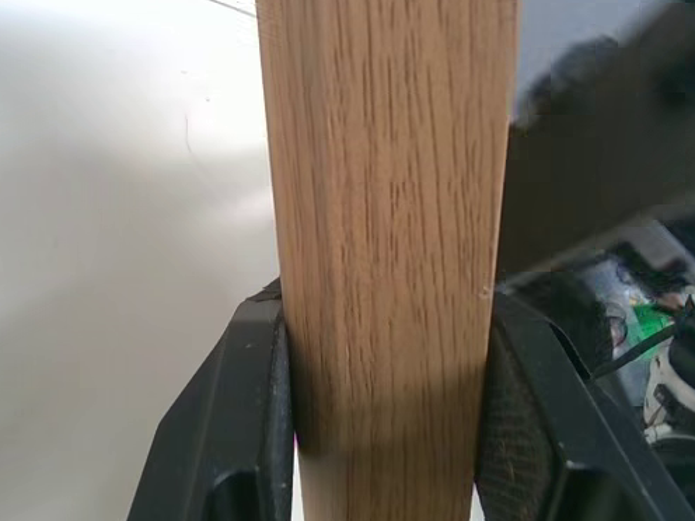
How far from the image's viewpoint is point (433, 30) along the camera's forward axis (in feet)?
0.201

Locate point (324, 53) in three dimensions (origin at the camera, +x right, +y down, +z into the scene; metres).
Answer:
(-0.003, -0.023, 0.060)

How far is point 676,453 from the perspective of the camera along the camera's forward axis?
0.992 feet

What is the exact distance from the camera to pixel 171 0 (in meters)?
0.288

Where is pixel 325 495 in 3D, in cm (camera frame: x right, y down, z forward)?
(-0.3, 3.4, 8.1)

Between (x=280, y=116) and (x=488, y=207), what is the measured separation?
28mm

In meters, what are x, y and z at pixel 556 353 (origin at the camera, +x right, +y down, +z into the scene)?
(0.026, 0.012, 0.069)

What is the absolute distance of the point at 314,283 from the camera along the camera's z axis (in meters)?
0.069

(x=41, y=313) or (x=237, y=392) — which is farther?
(x=41, y=313)

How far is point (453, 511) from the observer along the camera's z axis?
0.083 m

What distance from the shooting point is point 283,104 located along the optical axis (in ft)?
0.218

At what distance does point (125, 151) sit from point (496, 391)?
19.2cm

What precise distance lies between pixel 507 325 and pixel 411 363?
14 mm

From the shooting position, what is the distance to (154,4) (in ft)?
0.900

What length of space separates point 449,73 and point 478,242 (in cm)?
2.0

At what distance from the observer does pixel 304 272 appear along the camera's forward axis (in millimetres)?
70

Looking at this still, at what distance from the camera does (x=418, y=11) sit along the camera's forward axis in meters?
0.060

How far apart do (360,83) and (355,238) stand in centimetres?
1.8

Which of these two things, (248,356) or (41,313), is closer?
(248,356)
